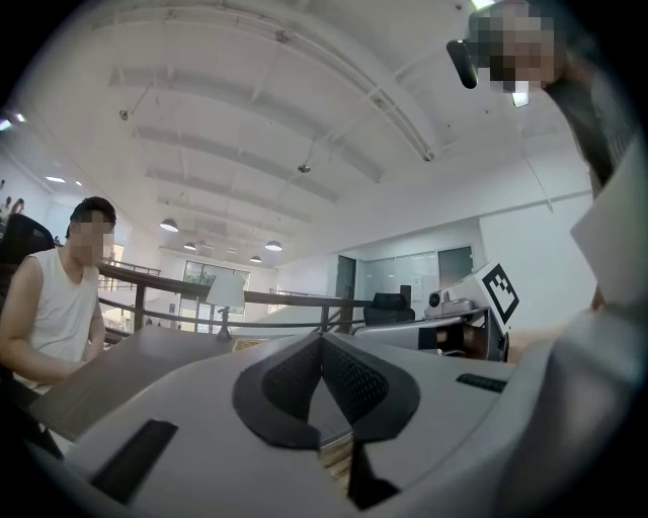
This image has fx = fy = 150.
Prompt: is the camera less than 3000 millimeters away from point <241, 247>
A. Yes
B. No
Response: B

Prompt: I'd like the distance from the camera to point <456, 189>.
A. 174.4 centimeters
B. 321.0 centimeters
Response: A

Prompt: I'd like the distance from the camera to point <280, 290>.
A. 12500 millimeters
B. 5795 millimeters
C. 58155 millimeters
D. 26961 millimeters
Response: B

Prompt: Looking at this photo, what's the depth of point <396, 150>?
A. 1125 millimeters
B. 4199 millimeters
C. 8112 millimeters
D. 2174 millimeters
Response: D

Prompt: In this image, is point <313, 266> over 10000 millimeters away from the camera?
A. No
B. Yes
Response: A

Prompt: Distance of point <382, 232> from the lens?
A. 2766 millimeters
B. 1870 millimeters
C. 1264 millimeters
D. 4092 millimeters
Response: A

